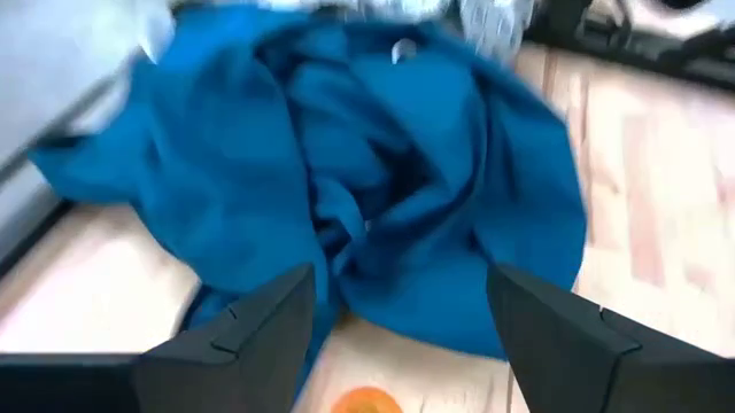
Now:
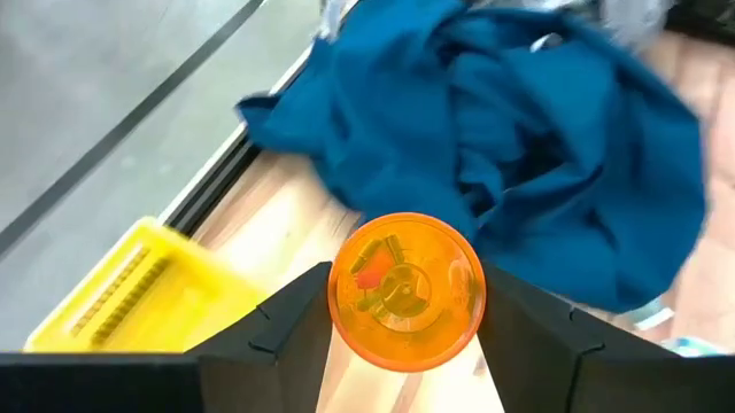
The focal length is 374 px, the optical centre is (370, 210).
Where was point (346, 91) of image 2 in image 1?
[162, 118]
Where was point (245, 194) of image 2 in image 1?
[51, 262]
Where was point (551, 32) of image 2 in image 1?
[402, 38]
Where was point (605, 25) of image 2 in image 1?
[467, 36]
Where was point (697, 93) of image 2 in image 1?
[567, 104]
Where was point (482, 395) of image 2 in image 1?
out of view
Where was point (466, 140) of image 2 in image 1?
[319, 166]
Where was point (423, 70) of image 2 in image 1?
[256, 87]
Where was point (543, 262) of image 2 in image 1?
[419, 304]
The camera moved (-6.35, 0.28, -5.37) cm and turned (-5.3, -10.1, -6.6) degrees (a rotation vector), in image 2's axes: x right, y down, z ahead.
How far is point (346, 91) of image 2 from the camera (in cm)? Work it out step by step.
In image 1: (162, 118)
Lens distortion: small
With the camera's turn undone = (162, 118) rotated by (5.3, 10.1, 6.6) degrees = (250, 70)
Parallax in x = 250 - 346 = -96 px
Pixels from centre = 250 - 370 = -120 px
Depth = (focal length * move right - pixels from centre * move ahead) / parallax = (374 * (-6.35) - (-120) * (-5.37)) / (-96) = (-2374.9 - 644.4) / (-96) = -3019.3 / (-96) = 31.5 cm
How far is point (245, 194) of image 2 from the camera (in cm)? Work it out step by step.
In image 1: (51, 262)
Lens distortion: small
With the camera's turn undone = (51, 262) rotated by (5.3, 10.1, 6.6) degrees = (150, 194)
Parallax in x = 150 - 245 = -95 px
Pixels from centre = 150 - 370 = -220 px
Depth = (focal length * move right - pixels from centre * move ahead) / parallax = (374 * (-6.35) - (-220) * (-5.37)) / (-95) = (-2374.9 - 1181.4) / (-95) = -3556.3 / (-95) = 37.4 cm
